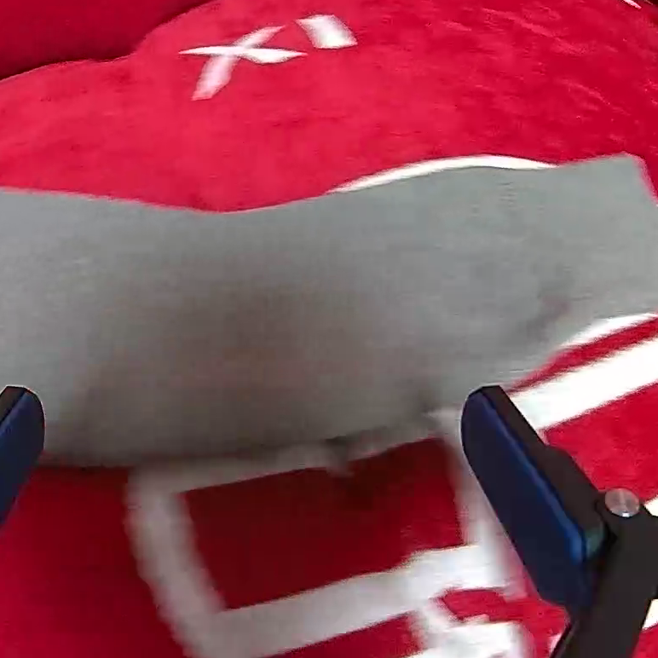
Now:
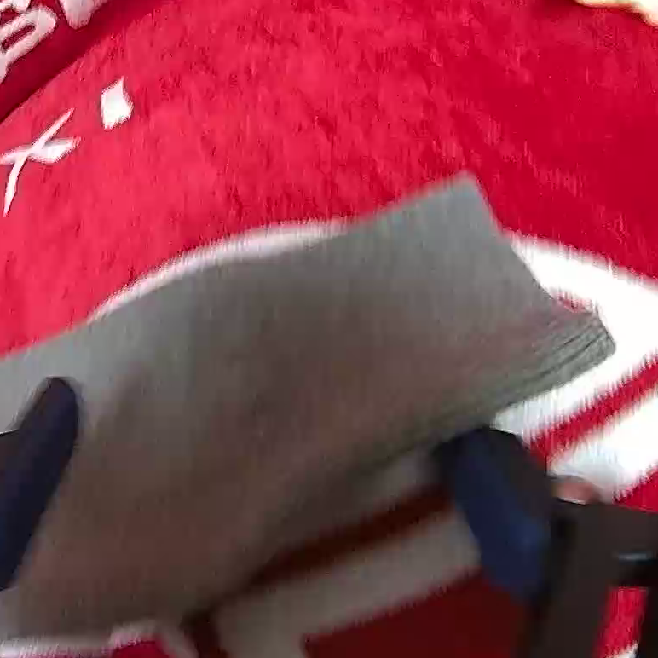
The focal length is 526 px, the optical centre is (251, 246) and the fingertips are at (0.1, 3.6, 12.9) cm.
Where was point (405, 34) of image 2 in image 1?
[570, 47]
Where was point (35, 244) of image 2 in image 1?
[251, 126]
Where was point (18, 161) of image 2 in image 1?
[223, 56]
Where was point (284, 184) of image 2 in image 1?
[501, 128]
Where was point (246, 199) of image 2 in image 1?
[475, 132]
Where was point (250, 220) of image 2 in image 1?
[482, 148]
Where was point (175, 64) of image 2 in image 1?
[383, 14]
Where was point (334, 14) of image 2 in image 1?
[513, 15]
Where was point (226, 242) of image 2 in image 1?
[466, 159]
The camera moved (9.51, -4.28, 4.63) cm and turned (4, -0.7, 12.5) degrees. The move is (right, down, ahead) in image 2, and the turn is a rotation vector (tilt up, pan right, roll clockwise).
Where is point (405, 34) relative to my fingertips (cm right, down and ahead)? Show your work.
Match in image 1: (570, 47)
Lens distortion: too large to triangulate
Depth ≈ 20.6 cm
Right of the camera ≈ 6.6 cm
Down from the camera ≈ -9.1 cm
Offset = (right, down, depth) - fingertips = (6.6, -9.1, 20.6) - (0.1, 3.6, 12.9) = (6.5, -12.7, 7.7) cm
Would the fingertips close on that exact spot? no
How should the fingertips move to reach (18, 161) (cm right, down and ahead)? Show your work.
Match in image 1: (223, 56)
Lens distortion: too large to triangulate
Depth ≈ 28.2 cm
Right of the camera ≈ -13.6 cm
Down from the camera ≈ -5.0 cm
Offset = (right, down, depth) - fingertips = (-13.6, -5.0, 28.2) - (0.1, 3.6, 12.9) = (-13.7, -8.6, 15.3) cm
Would the fingertips close on that exact spot? no
